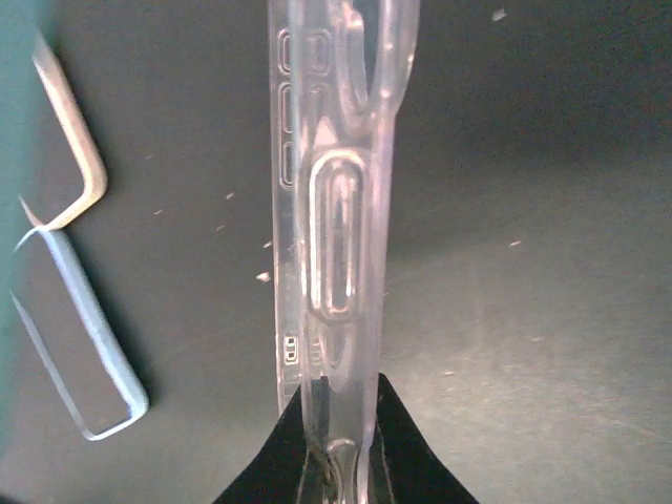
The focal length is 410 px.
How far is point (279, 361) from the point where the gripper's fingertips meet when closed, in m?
0.135

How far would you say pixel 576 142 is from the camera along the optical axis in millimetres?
143

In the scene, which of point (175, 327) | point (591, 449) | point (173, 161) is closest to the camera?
point (591, 449)

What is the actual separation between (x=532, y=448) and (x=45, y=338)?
12.95 inches

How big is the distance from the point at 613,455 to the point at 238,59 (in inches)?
9.12

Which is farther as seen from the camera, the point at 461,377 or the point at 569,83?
the point at 461,377

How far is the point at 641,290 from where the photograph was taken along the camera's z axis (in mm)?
143

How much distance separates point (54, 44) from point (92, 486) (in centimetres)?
34.1

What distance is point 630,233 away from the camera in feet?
0.464

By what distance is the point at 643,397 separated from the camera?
0.492 feet

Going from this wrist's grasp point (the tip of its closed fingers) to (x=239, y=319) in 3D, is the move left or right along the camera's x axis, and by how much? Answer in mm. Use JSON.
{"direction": "left", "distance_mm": 54}

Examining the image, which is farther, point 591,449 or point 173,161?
point 173,161

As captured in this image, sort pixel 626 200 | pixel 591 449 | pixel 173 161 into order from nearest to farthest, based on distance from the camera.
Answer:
1. pixel 626 200
2. pixel 591 449
3. pixel 173 161

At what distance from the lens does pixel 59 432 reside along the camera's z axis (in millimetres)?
349

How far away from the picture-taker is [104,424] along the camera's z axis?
29.4cm

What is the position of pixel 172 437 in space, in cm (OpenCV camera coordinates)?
(-10.9, 12.6, 28.0)

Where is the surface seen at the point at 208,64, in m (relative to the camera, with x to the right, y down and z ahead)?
(-0.061, -0.093, 0.201)

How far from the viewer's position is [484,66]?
0.151 meters

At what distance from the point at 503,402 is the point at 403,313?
2.20 inches

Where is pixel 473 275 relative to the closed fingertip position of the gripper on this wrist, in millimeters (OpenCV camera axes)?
(55, -24, 73)

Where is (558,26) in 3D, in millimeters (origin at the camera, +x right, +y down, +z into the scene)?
(77, -77, 139)

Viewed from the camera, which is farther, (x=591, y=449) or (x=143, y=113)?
(x=143, y=113)

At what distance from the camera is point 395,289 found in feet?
0.607

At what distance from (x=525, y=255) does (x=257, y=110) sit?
13.4cm

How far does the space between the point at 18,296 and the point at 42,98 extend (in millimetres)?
151

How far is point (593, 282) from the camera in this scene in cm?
14.9

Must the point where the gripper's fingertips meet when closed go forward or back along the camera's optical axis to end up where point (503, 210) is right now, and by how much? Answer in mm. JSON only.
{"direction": "forward", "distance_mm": 63}
